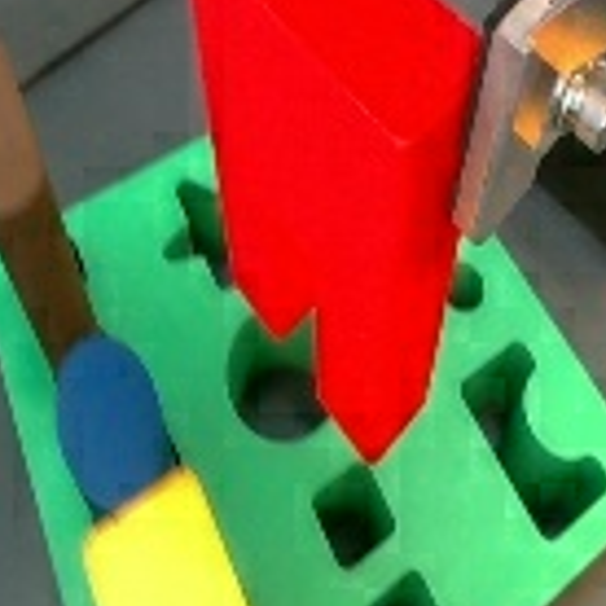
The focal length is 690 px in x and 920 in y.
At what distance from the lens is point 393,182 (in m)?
0.12

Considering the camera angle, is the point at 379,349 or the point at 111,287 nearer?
the point at 379,349

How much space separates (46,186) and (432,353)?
0.446 feet

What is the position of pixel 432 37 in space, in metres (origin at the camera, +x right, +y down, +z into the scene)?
(0.023, -0.036, 0.121)

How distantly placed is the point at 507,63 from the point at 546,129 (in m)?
0.01

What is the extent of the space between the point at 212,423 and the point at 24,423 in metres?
0.08

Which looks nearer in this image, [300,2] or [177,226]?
[300,2]

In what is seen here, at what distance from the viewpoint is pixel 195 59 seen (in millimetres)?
455

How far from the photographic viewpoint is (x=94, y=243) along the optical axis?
13.29 inches

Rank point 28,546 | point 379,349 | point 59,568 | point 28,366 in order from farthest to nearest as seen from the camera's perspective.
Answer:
point 28,546 > point 28,366 > point 59,568 > point 379,349

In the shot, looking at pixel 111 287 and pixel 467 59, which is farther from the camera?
pixel 111 287

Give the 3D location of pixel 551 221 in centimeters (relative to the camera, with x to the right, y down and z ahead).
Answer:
(15.0, -3.7, 41.1)

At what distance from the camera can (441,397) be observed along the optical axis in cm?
31.0

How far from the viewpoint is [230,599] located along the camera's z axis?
0.18 metres

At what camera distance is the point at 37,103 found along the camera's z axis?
436mm

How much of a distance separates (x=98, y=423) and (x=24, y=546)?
11.3 cm

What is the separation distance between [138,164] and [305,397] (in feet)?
0.51

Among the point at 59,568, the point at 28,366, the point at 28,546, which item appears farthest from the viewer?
the point at 28,546

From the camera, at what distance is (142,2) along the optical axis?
0.47m

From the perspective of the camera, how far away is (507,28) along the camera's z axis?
0.11 m

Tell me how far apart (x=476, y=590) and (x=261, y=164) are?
180 millimetres

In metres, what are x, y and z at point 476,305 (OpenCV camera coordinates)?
(0.087, 0.000, 0.345)

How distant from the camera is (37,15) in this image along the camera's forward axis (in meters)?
0.43
